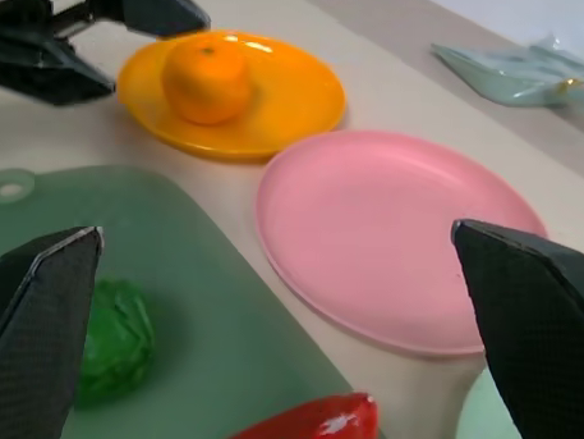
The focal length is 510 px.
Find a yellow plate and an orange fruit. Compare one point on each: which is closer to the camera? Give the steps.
Yellow plate: at (302, 105), depth ≈ 45.1 cm
Orange fruit: at (206, 78), depth ≈ 38.3 cm
Comparison: 38.3 < 45.1
Closer to the camera: orange fruit
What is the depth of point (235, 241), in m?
0.325
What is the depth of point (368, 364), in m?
0.267
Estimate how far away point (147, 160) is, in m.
0.376
